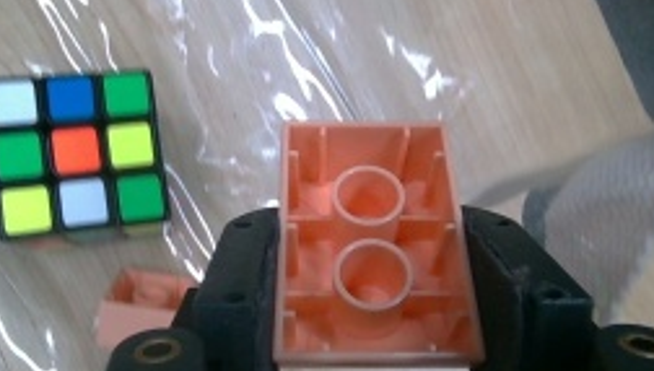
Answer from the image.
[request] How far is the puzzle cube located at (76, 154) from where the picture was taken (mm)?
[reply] 191
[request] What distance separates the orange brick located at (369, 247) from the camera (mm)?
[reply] 92
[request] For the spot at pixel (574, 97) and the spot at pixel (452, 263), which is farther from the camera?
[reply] spot at pixel (574, 97)
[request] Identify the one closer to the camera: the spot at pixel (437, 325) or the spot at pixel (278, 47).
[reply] spot at pixel (437, 325)
